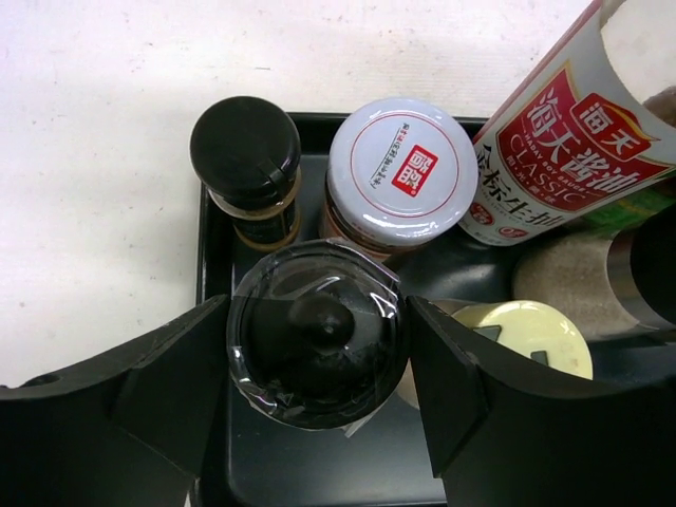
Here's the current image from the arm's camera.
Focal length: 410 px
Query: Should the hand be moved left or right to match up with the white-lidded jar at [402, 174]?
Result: Right for the white-lidded jar at [402, 174].
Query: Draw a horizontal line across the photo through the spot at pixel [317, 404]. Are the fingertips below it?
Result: No.
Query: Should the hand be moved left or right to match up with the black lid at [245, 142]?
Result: Left for the black lid at [245, 142].
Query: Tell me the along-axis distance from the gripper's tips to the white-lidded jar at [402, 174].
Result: The white-lidded jar at [402, 174]: 1.9 inches.
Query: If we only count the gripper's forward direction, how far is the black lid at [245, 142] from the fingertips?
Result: The black lid at [245, 142] is 1.9 inches ahead.
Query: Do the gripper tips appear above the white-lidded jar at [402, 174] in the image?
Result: No.
